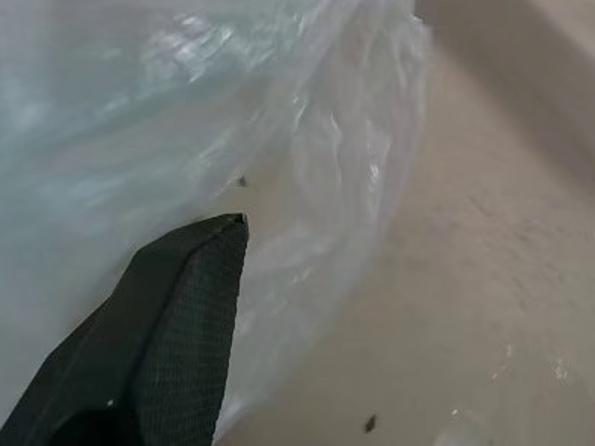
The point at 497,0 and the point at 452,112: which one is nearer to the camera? The point at 452,112
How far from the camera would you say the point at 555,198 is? 22.0 cm
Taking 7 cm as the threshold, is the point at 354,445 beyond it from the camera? Yes
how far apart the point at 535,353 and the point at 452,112 9.2 cm
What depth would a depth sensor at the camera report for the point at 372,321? 17.6 cm
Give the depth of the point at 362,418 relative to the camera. 16.2 cm
